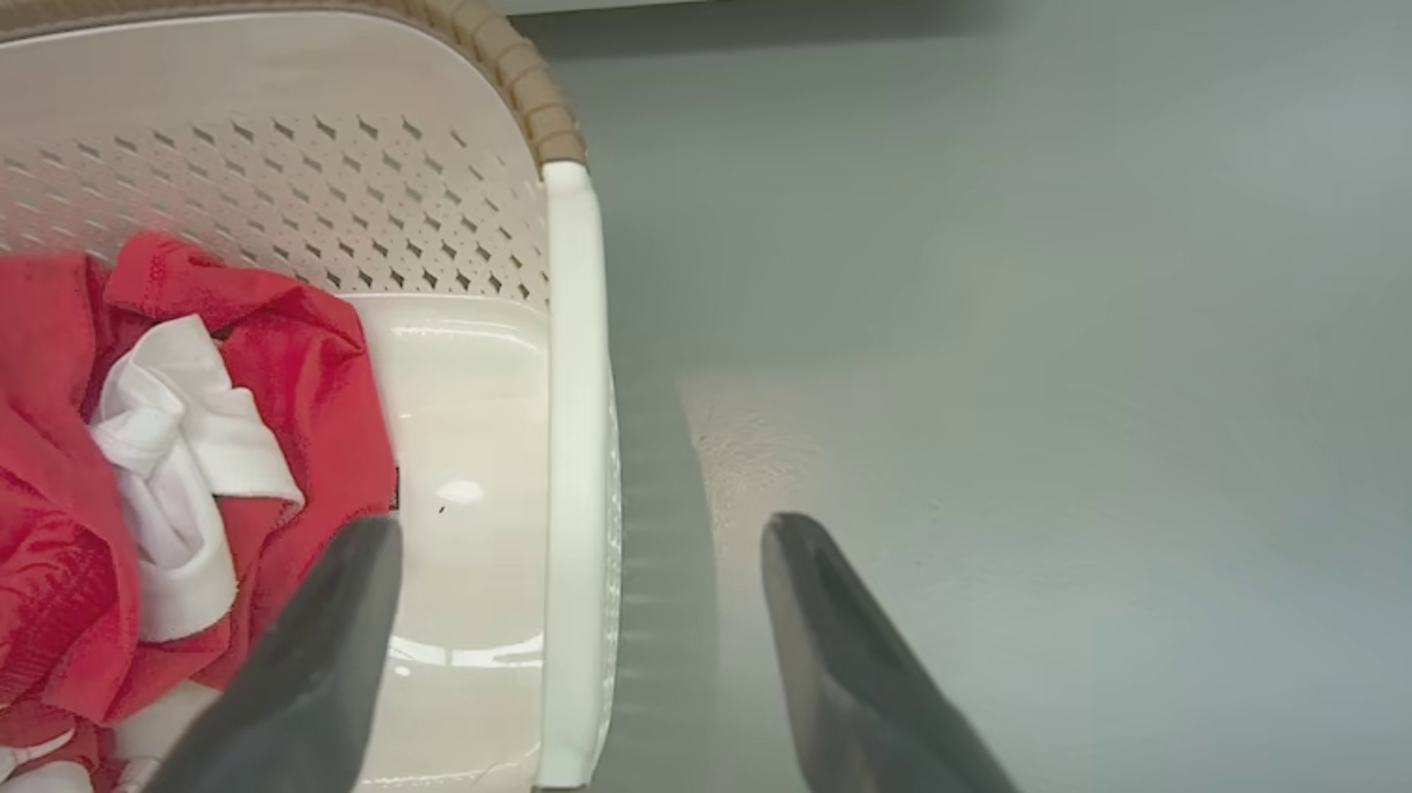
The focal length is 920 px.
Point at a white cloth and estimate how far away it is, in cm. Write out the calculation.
Pixel: (176, 427)
Endpoints: (163, 323), (231, 607)
Size in pixels = √((231 - 163)² + (607 - 323)²) = 292 px
True size ≈ 8.6 cm
Depth = focal length × true size / size in pixels = 920 × 8.6 / 292 = 27.1 cm
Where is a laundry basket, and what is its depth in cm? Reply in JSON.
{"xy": [285, 105], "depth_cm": 23.7}
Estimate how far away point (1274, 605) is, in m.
0.270
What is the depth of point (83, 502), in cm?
23.5
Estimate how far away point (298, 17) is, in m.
0.208
